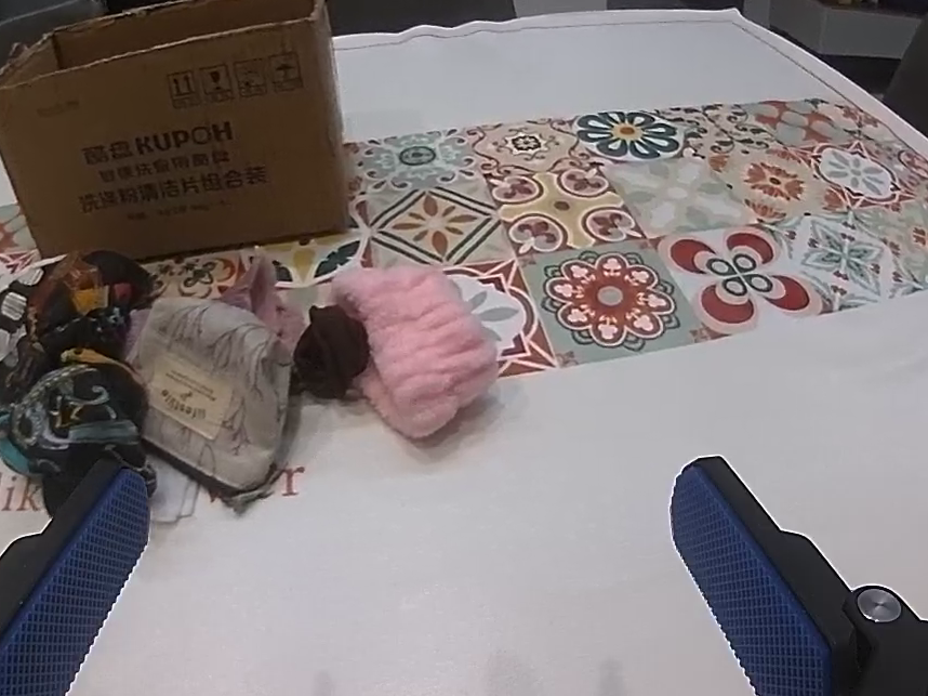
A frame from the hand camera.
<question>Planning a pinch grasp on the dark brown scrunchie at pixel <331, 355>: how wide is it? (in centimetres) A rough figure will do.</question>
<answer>4</answer>
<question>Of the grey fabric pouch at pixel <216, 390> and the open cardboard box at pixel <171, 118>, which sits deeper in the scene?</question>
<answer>open cardboard box</answer>
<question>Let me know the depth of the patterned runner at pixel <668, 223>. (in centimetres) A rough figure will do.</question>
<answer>44</answer>
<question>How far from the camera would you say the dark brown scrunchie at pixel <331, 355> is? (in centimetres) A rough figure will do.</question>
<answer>32</answer>
